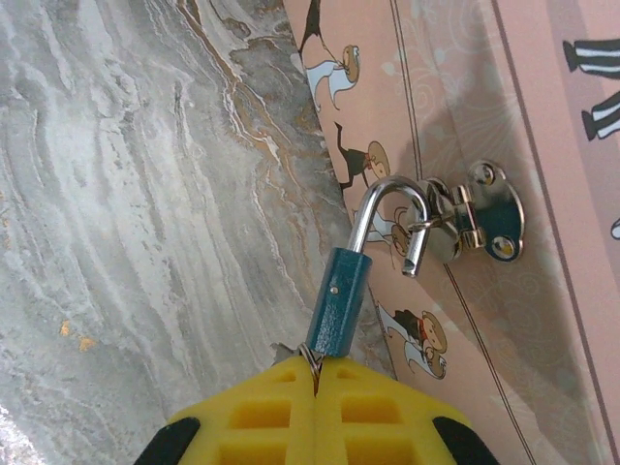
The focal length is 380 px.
the key at x=312, y=361 distance to camera: 8.6 centimetres
closer: point x=46, y=389 or the padlock at x=339, y=301: the padlock at x=339, y=301
camera range to the hasp at x=475, y=218: 8.1 centimetres
distance from the hasp at x=475, y=218 to the key at x=312, y=361: 4.8 centimetres
point-to-point distance the padlock at x=339, y=301–point x=46, y=389: 9.7 centimetres
point x=260, y=249 depth value: 13.9 centimetres
measured depth of point x=182, y=334: 12.8 centimetres
